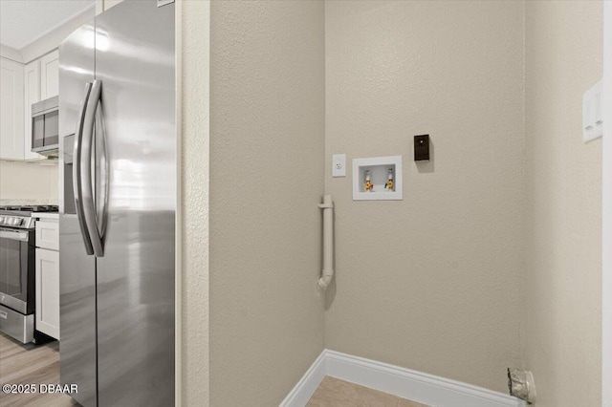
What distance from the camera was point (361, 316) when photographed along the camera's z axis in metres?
1.68

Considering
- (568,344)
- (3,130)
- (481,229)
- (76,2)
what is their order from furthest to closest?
(3,130) > (76,2) > (481,229) > (568,344)

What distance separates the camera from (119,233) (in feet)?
3.81

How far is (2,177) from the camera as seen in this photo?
2.95 metres

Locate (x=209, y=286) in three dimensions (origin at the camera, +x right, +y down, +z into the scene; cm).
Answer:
(-31, 27, 93)

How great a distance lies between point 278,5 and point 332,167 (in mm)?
877

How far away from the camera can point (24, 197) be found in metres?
3.07

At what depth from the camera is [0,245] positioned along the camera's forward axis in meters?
2.32

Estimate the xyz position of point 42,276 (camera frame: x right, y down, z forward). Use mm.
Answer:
(-1940, 539, 2100)

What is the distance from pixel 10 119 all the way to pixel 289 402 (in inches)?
147

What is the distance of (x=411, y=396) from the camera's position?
5.06 ft

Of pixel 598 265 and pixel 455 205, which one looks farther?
pixel 455 205

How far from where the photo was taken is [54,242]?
2.02 m

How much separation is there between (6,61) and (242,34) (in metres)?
3.39

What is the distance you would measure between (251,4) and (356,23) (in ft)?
2.67

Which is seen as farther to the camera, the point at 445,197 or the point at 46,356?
the point at 46,356

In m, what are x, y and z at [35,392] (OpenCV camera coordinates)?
(-1.53, 1.07, 1.61)

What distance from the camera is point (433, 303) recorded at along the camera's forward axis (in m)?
1.52

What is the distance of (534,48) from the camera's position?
118 centimetres

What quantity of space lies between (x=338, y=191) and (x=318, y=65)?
763 mm

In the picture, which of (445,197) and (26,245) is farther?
(26,245)

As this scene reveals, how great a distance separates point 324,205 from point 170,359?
3.42 feet

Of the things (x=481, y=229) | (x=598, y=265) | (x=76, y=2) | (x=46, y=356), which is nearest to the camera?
(x=598, y=265)
